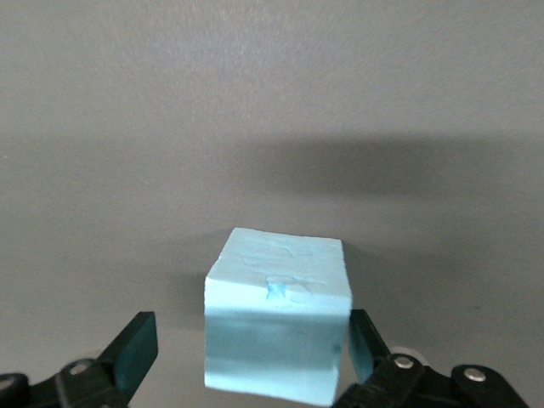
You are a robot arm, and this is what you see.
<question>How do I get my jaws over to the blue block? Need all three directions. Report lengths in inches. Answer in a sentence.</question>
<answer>0.5 inches right, 1.3 inches up and 1.5 inches back to get there.</answer>
